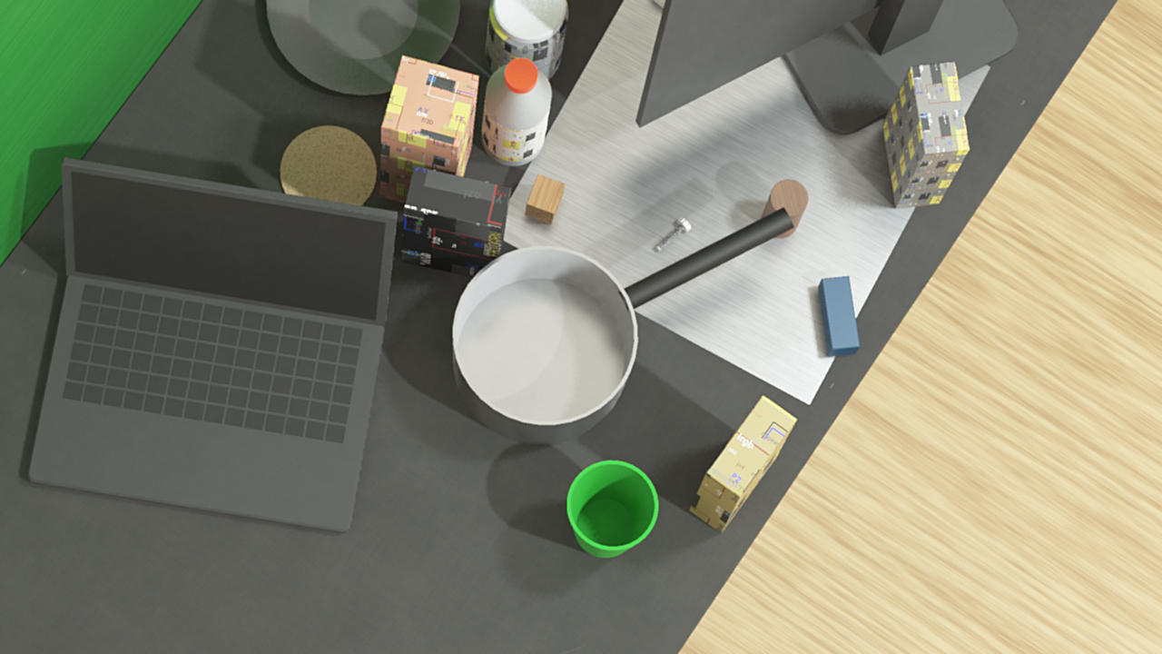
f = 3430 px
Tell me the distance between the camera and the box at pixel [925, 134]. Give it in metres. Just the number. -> 3.13
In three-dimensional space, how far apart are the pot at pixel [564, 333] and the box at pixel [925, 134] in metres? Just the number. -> 0.39
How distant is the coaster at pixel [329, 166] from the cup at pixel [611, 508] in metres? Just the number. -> 0.42
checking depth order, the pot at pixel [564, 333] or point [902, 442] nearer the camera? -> pot at pixel [564, 333]
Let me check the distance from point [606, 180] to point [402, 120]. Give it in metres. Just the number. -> 0.29
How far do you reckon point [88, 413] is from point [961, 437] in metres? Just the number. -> 1.33
